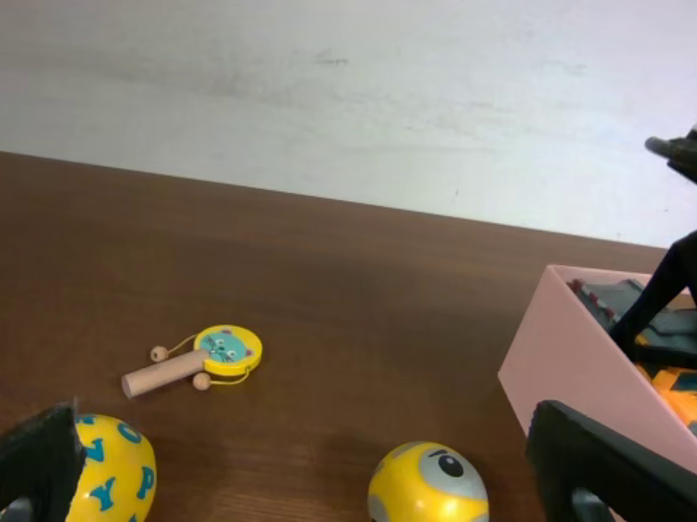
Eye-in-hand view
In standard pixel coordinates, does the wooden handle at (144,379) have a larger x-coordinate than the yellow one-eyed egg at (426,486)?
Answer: no
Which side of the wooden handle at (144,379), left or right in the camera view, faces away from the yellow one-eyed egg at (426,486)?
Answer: left
